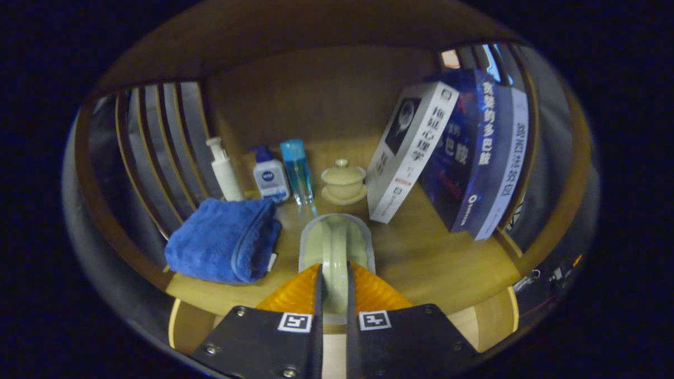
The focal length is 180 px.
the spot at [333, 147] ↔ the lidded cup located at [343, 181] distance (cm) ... 11.7
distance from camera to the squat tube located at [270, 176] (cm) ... 34.0
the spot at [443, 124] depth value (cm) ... 18.7
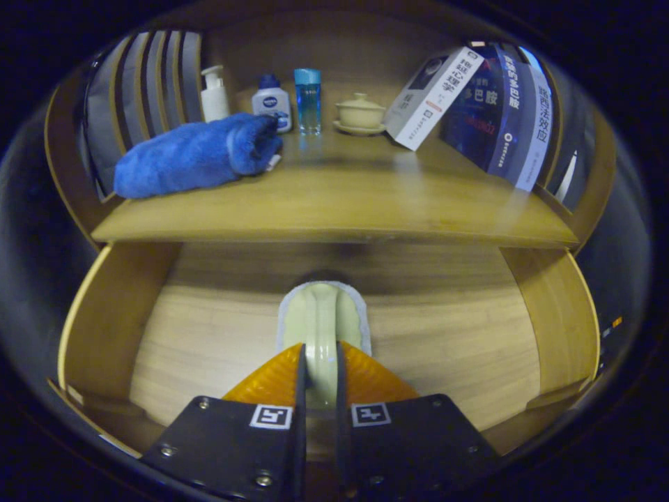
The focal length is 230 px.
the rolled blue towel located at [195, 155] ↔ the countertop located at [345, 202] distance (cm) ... 13.1
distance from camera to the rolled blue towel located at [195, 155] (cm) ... 14.5
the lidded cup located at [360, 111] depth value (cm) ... 27.2
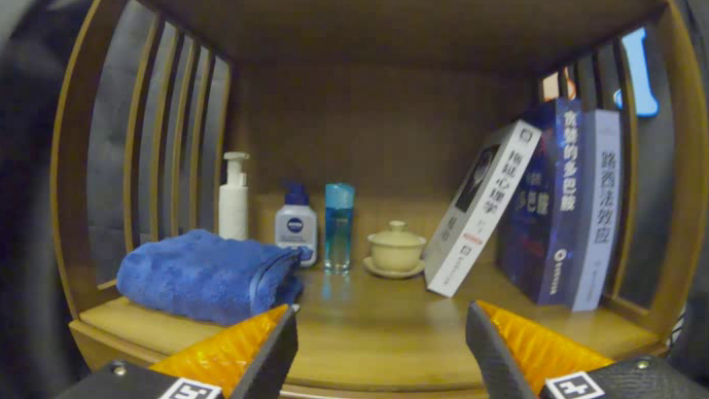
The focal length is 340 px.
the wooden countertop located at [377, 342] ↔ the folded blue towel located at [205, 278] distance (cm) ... 16.0
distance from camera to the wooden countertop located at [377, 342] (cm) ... 26.5
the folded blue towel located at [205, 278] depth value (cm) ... 26.7
